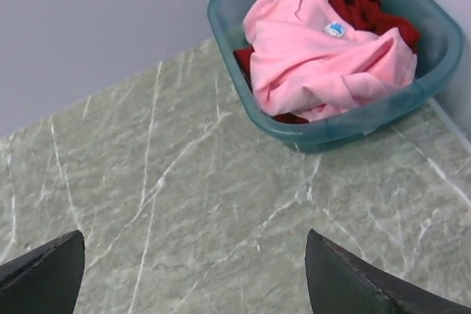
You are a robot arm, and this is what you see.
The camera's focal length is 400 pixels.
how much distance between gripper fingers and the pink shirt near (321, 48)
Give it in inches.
17.7 in

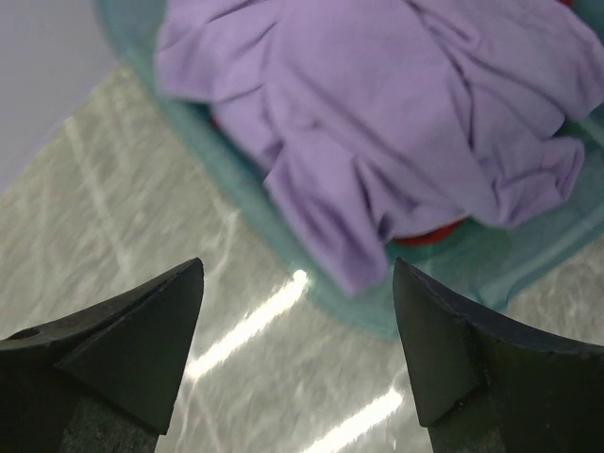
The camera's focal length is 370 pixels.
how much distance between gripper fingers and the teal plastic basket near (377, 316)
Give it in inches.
3.7 in

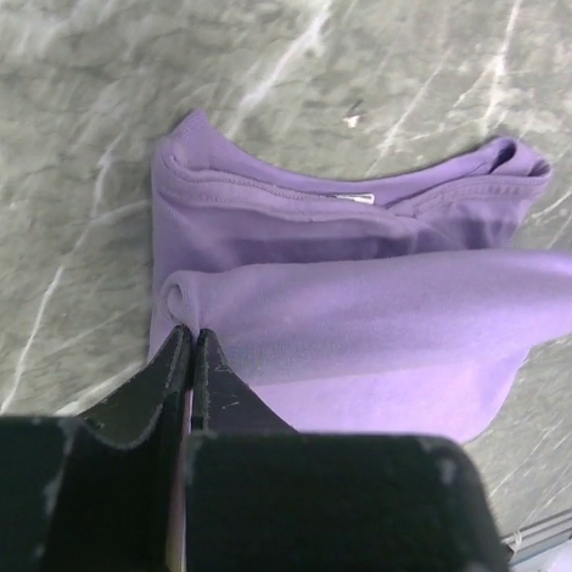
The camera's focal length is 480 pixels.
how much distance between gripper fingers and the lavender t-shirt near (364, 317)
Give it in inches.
3.1 in

